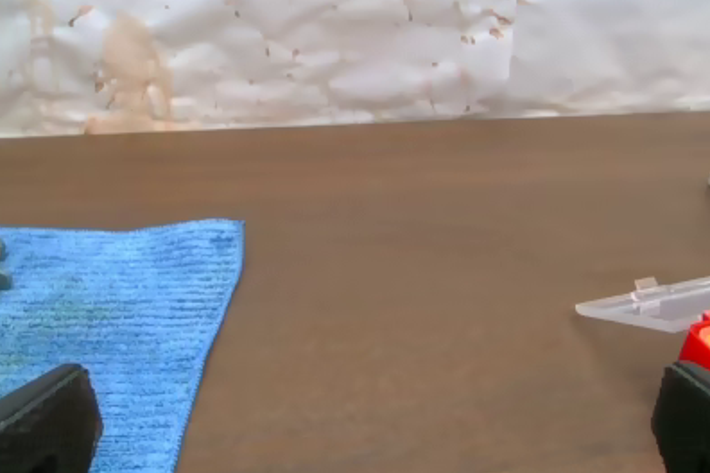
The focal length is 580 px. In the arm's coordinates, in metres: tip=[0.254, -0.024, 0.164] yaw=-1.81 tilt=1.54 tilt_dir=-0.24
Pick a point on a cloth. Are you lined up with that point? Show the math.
Cloth: at (108, 309)
Going straight down, the gripper lands: below the picture
Error right in the picture ~ -0.162 m
Error up in the picture ~ 0.195 m
Picture right, in the arm's axes = (cos(yaw), sin(yaw)) = (cos(-1.81), sin(-1.81)) = (-0.237, -0.972)
Picture up, in the arm's axes = (-sin(yaw), cos(yaw)) = (0.972, -0.237)
Move = error right * picture right + error up * picture up = -0.162 * (-0.237, -0.972) + 0.195 * (0.972, -0.237) = (0.228, 0.111) m
Goal = tip + move = (0.254, -0.024) + (0.228, 0.111) = (0.482, 0.087) m
Length of the move = sqrt(0.228**2 + 0.111**2) = 0.254 m
Lined up (within 0.02 m)? 0.254 >= 0.02, so no
